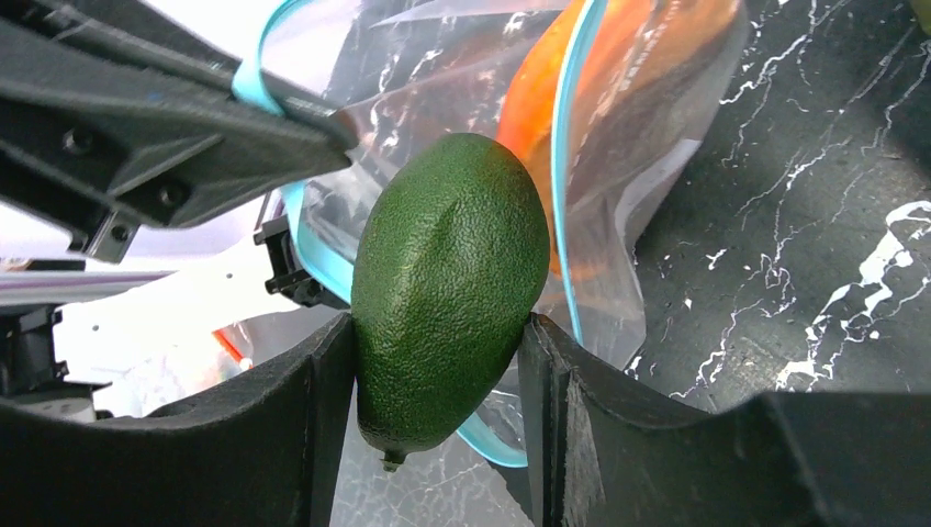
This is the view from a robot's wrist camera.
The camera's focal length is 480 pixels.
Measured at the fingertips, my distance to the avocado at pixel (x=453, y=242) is 0.037 metres.
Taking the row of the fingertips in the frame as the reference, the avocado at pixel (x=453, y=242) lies above it.
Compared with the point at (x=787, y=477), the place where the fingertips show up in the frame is higher.
